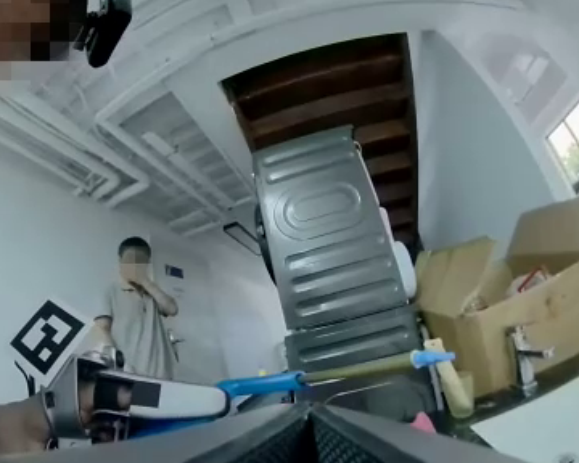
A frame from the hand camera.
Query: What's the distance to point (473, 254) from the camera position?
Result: about 23.9 inches
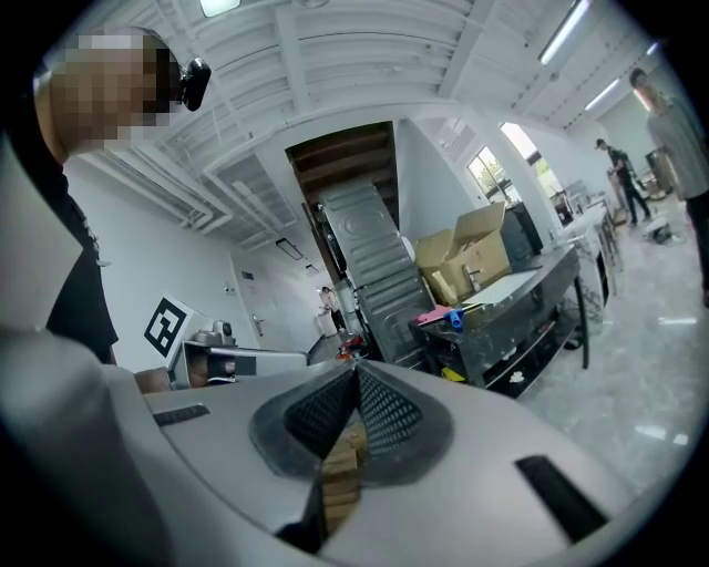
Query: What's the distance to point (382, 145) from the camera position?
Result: about 68.4 inches
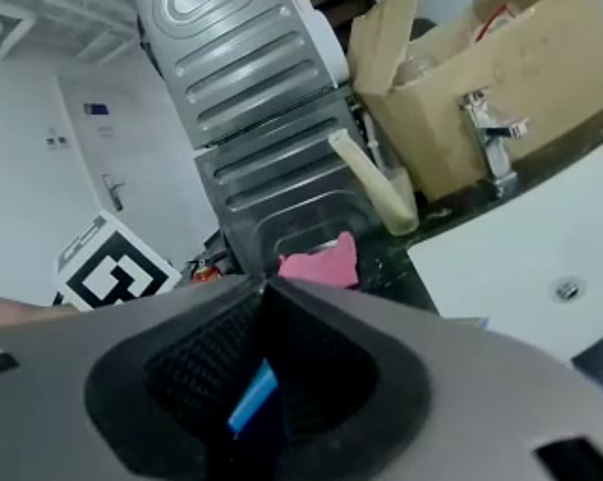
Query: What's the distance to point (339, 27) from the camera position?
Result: about 75.0 inches
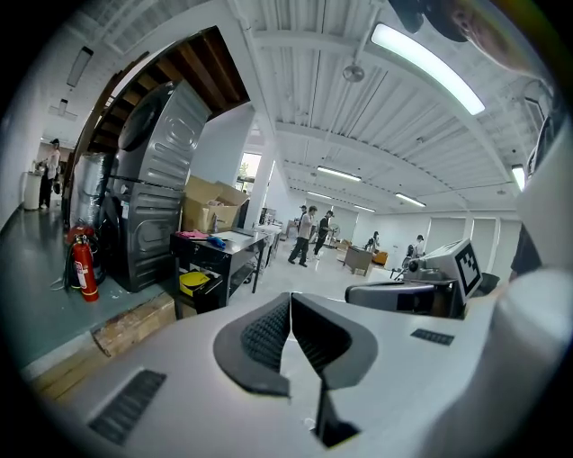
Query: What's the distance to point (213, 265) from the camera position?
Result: about 29.1 inches
